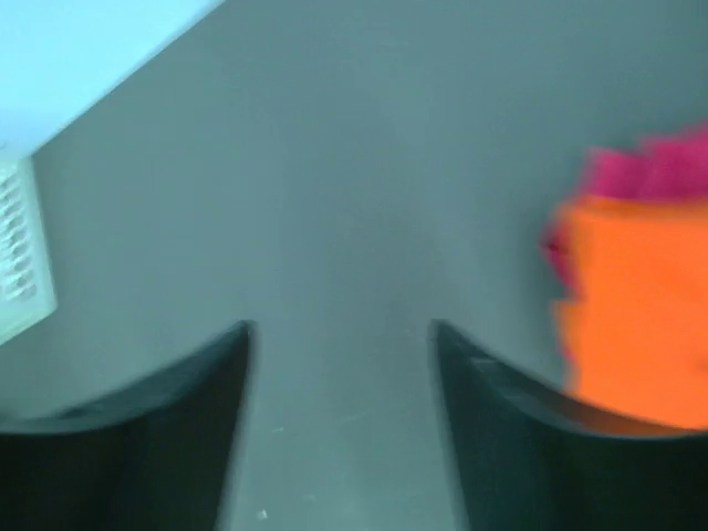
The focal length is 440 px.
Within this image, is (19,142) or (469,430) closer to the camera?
(469,430)

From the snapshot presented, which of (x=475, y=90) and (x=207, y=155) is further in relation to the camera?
(x=207, y=155)

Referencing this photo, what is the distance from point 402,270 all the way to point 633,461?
0.37 meters

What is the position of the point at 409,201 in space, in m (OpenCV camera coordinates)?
(0.054, -0.064, 0.416)

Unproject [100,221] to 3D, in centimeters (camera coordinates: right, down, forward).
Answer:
(-34.7, -6.5, 58.7)

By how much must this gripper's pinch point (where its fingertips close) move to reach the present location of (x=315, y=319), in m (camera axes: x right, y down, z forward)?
(-0.035, 0.031, 0.295)

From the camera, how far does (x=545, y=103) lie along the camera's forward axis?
37.6 cm

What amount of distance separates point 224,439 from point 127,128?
59.2cm

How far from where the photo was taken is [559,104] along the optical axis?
14.63 inches

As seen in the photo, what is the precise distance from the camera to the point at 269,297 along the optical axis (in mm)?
468

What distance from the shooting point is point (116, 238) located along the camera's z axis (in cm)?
57.1

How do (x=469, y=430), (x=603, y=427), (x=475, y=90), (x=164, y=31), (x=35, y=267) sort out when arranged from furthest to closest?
(x=35, y=267)
(x=164, y=31)
(x=475, y=90)
(x=469, y=430)
(x=603, y=427)

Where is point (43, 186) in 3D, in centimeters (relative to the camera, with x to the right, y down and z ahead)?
(-46.7, -12.5, 64.4)

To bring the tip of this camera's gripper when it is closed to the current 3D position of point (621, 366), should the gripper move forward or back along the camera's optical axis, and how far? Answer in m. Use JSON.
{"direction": "forward", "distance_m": 0.079}

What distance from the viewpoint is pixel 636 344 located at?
22.2cm

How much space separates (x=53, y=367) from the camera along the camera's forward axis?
0.60m

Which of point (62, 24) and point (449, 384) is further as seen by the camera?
point (62, 24)

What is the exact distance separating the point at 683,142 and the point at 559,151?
3.66 inches

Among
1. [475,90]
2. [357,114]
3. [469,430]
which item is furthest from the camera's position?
[357,114]

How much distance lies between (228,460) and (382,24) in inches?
17.82

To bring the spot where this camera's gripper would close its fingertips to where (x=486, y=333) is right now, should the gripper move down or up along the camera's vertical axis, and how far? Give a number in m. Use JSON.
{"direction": "down", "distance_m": 0.036}

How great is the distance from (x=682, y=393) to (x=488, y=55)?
324 millimetres

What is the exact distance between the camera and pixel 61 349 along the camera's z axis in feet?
1.95

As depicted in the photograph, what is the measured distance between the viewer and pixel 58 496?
0.05 m

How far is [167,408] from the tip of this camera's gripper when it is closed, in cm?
7.8

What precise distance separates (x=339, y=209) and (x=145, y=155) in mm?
298

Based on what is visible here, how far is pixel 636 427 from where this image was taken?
0.212ft
